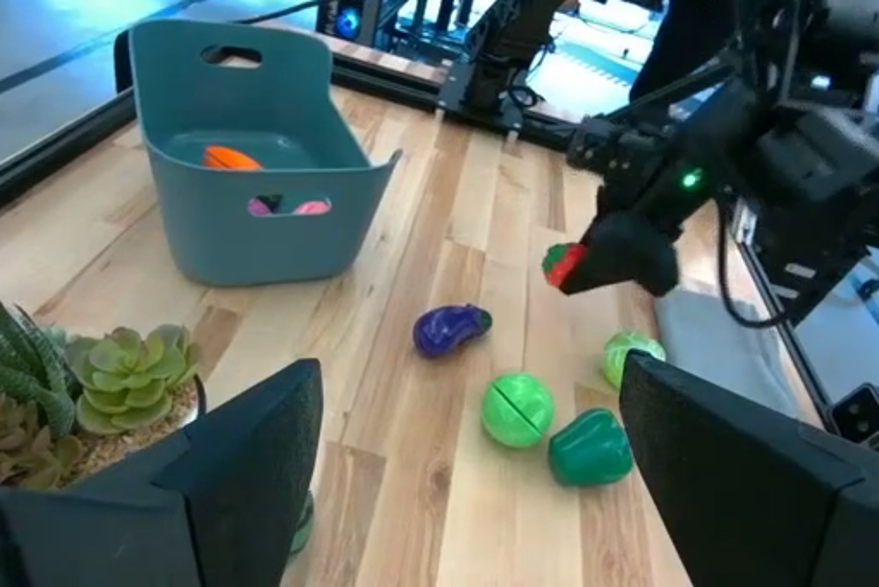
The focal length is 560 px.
Swiping on a touchscreen showing this image from the dark green toy pepper at (589, 446) straight over to the purple eggplant toy at (454, 322), would the swipe go right or left?
left

If the photo were rotated 180 degrees, which side of the dark green toy pepper at (589, 446) would the purple eggplant toy at (454, 322) be on, right or left?
right

